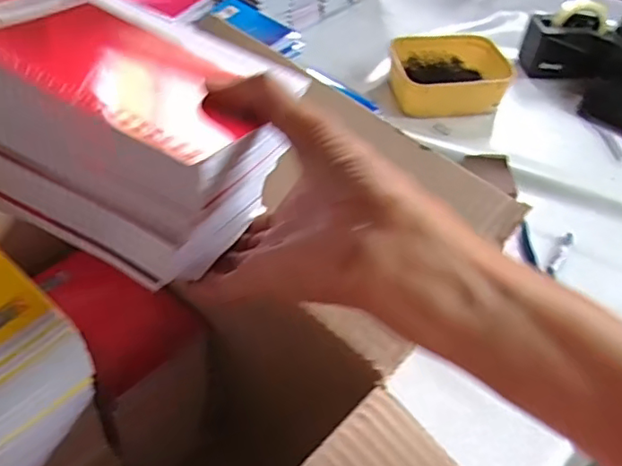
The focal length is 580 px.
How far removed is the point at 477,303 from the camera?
208mm

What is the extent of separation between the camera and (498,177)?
863mm

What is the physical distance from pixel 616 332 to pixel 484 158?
70.2cm

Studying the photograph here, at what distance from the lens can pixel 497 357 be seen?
8.32 inches

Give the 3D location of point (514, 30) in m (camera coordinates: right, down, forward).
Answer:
(0.423, -0.423, 1.204)

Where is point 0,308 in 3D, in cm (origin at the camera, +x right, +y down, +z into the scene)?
(-17.4, 4.2, 32.3)

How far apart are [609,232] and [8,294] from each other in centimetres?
80.2

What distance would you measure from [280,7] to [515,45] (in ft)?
1.60

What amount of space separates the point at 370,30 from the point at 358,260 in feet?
3.80

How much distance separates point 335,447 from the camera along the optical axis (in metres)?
0.27

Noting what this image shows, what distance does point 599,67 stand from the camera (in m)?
1.10

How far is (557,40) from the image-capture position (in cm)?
107.0

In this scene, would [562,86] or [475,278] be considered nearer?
[475,278]

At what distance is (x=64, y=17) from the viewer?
0.921ft

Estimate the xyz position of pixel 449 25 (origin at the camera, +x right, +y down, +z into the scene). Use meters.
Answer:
(0.309, -0.463, 1.288)

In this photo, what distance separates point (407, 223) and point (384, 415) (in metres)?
0.12

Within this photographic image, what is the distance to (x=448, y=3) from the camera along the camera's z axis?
1.35 m

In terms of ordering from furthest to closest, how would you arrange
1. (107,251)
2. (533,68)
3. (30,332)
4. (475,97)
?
(533,68) → (475,97) → (30,332) → (107,251)

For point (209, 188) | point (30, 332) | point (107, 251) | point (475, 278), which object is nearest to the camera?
point (475, 278)

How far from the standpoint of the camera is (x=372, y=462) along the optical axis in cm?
27.2

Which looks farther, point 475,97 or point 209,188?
point 475,97

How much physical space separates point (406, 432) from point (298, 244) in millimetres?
121

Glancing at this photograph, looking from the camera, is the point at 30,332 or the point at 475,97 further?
the point at 475,97
